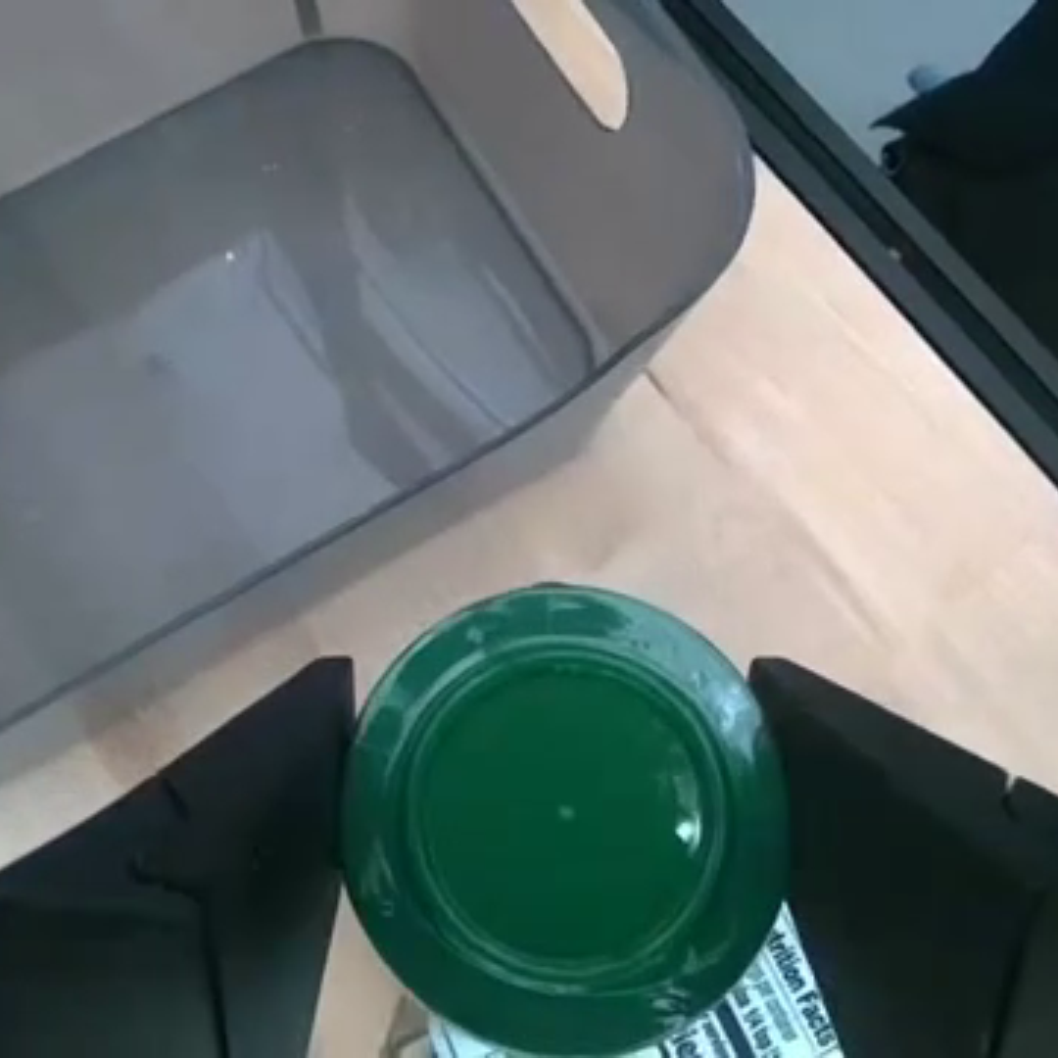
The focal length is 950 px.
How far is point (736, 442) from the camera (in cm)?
20.7
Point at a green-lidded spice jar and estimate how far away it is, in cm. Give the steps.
Position in the image: (562, 789)
Edges: (345, 819), (783, 819)
Size in the image = 783 - 345 = 438 px
True size ≈ 4.1 cm
Depth = focal length * true size / size in the image = 950 * 4.1 / 438 = 8.9 cm
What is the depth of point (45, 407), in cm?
20.9
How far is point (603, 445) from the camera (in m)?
0.21
